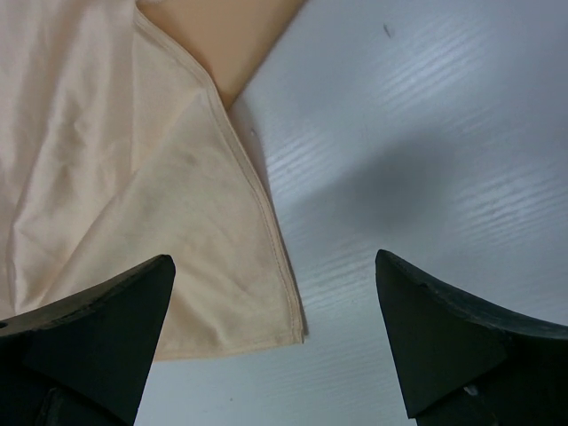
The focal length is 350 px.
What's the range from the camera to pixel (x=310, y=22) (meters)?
0.187
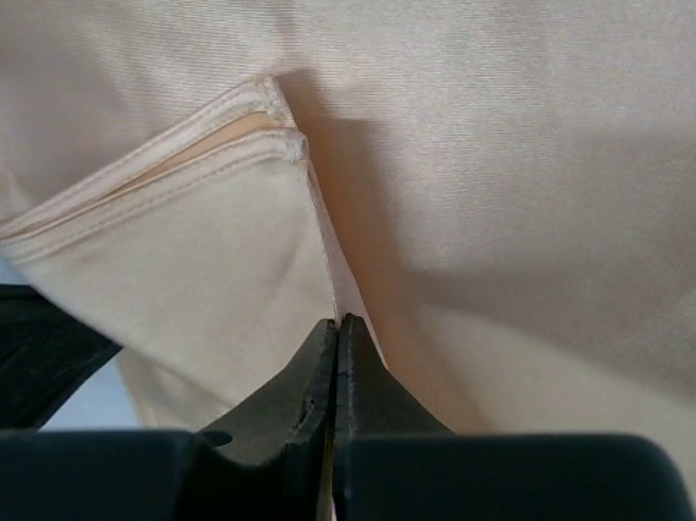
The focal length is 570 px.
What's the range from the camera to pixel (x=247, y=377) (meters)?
0.189
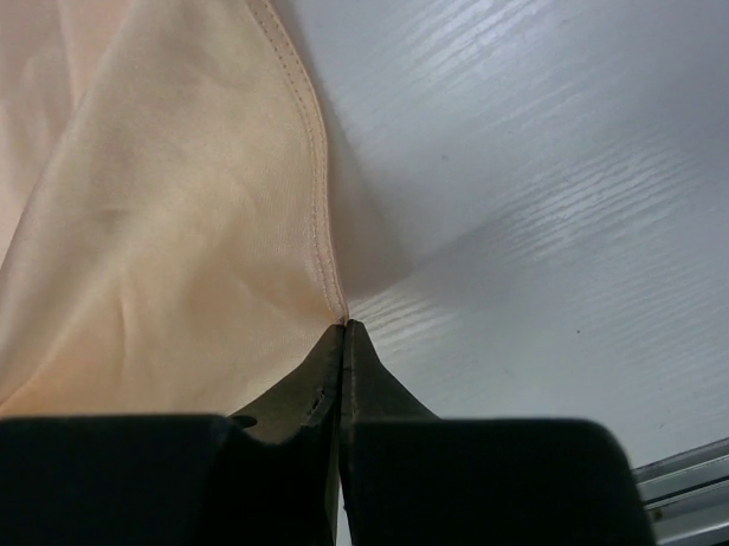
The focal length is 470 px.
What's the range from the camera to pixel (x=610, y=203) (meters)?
0.169
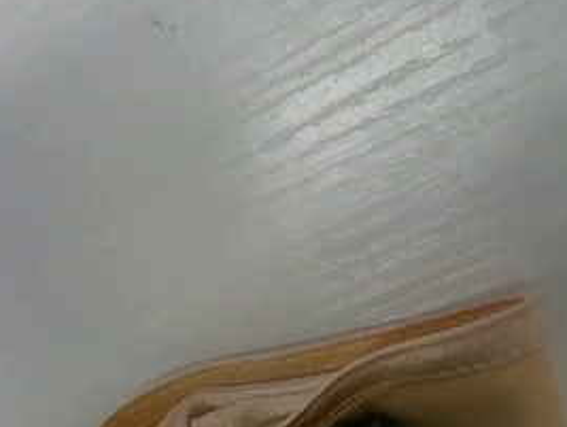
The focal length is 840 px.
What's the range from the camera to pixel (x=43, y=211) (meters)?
0.159
